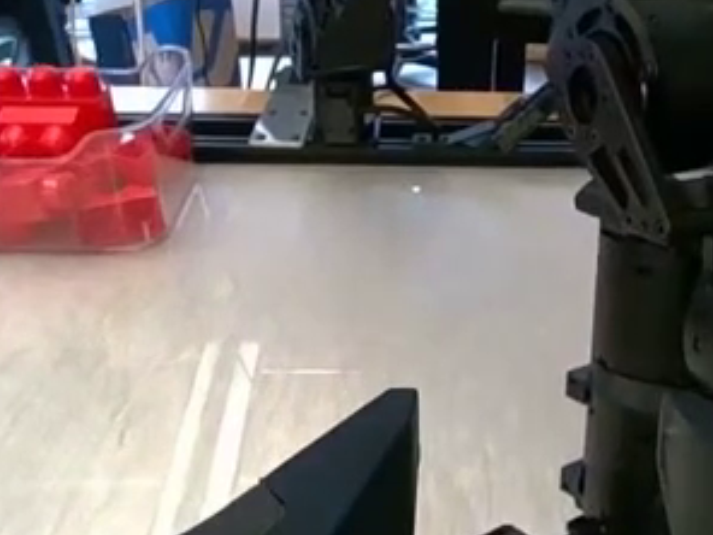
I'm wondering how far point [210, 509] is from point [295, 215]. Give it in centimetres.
29.6 centimetres
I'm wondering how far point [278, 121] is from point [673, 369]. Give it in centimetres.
57.4 centimetres
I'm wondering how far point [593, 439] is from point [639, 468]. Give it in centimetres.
2.0 centimetres
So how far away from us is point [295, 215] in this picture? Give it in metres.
0.664 metres
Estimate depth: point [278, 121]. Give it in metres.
0.764 metres
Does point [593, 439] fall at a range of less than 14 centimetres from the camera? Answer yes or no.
no
